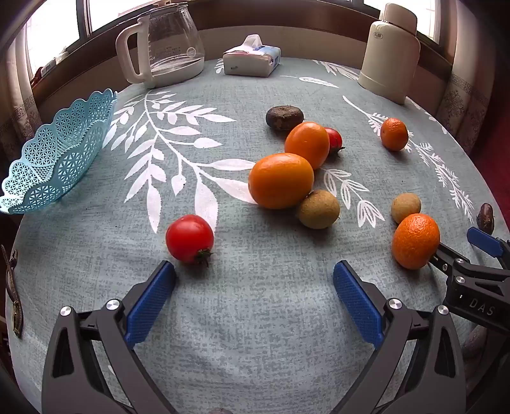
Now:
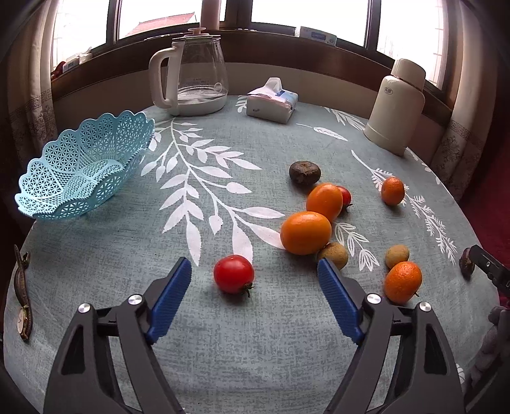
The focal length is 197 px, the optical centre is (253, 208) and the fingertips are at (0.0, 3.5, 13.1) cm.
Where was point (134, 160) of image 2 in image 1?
[92, 133]
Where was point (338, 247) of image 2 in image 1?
[323, 195]
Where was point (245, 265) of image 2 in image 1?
[200, 227]
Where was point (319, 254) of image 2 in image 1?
[300, 207]
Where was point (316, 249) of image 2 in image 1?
[295, 200]
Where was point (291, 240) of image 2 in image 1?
[261, 191]
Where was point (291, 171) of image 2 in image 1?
[268, 117]
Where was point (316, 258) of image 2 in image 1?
[297, 213]
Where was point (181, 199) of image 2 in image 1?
[146, 164]
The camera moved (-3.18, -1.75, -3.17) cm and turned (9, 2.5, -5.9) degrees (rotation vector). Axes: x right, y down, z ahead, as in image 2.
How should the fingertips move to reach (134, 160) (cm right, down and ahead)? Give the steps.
Same point in image 1: (92, 133)
Lens distortion: too large to triangulate
Depth by eye ~ 16.0 cm
Right of the camera ~ -11.3 cm
Down from the camera ~ -4.6 cm
Offset = (right, down, depth) - fingertips = (-11.3, -4.6, 16.0) - (0.0, 3.5, 13.1) = (-11.3, -8.1, 2.9) cm
Would closing now pinch that exact spot? no
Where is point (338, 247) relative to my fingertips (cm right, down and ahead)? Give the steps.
Same point in image 1: (323, 195)
Lens distortion: too large to triangulate
Depth by eye ~ 15.1 cm
Right of the camera ~ 7.1 cm
Down from the camera ~ 3.3 cm
Offset = (right, down, depth) - fingertips = (7.1, 3.3, 15.1) - (0.0, 3.5, 13.1) = (7.1, -0.2, 2.0) cm
Would closing now pinch that exact spot? no
